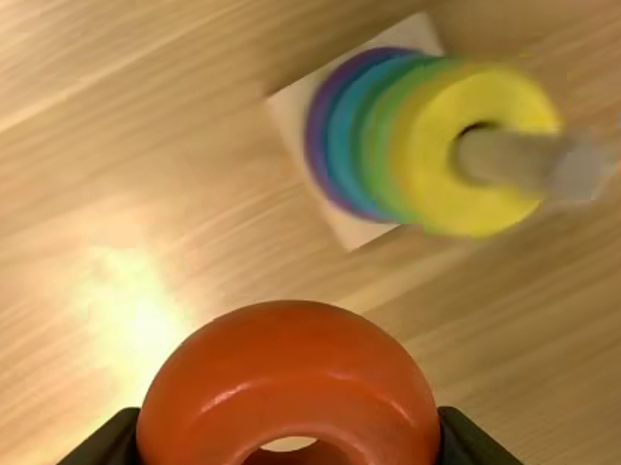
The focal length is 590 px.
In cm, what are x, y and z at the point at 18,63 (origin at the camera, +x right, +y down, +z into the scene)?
(-13.7, -8.0, 27.0)

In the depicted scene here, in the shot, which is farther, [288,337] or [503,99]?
[503,99]

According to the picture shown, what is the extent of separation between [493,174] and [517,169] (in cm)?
1.4

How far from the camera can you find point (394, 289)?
317 millimetres

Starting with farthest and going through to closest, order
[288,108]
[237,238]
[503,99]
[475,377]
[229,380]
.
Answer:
[475,377], [237,238], [288,108], [503,99], [229,380]

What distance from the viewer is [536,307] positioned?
329 millimetres

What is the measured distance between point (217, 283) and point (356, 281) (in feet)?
0.241

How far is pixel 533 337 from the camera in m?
0.333

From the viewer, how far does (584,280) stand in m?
0.329

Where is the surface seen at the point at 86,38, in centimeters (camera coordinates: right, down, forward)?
(-10.6, -9.1, 27.1)

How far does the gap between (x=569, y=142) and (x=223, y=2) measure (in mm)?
204

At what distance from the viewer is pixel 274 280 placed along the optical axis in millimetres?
308

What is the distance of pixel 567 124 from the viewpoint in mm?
309

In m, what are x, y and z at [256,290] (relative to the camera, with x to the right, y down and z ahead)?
(-0.029, 0.031, 0.308)

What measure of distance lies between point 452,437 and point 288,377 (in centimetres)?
2.8

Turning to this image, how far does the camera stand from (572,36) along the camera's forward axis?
0.982 ft

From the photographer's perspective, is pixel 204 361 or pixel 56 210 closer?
pixel 204 361

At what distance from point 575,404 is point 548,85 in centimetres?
18.4

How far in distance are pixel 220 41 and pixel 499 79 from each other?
0.157m

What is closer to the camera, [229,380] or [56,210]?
[229,380]

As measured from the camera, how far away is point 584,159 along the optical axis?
0.115 metres

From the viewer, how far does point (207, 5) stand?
275mm

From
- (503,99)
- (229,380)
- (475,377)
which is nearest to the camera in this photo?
(229,380)
